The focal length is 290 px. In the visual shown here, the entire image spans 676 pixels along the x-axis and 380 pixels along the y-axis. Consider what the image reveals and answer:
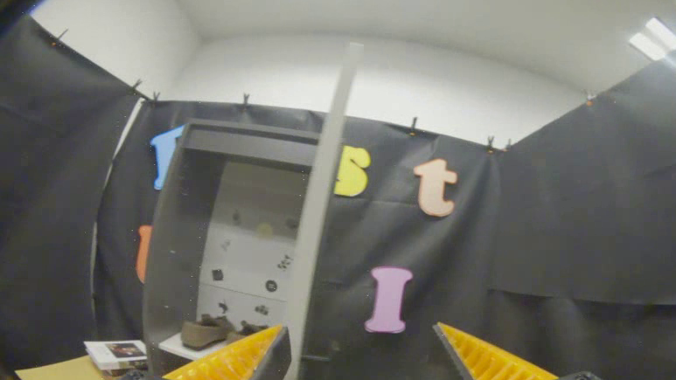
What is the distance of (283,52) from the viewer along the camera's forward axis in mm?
1703

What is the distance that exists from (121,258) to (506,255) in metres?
1.672

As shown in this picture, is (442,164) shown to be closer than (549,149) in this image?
No

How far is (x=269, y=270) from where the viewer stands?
0.805 m

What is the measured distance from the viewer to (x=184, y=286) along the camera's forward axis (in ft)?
2.197

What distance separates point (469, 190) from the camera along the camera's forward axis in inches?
45.07

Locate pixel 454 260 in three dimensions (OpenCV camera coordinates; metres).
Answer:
(0.477, 0.324, 1.071)

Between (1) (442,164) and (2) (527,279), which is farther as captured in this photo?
(1) (442,164)

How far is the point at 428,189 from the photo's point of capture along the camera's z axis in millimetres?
1155

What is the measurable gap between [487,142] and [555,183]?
0.594 m

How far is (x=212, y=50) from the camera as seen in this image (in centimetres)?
175.2

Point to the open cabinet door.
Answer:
[307,243]

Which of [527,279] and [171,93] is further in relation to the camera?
[171,93]

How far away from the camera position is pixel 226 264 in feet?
2.635

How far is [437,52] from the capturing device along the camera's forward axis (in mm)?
1625

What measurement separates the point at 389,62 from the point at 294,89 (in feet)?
1.969

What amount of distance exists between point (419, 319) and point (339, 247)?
468mm

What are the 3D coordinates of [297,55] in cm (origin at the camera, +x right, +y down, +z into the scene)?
(-27.6, -102.7, 168.8)
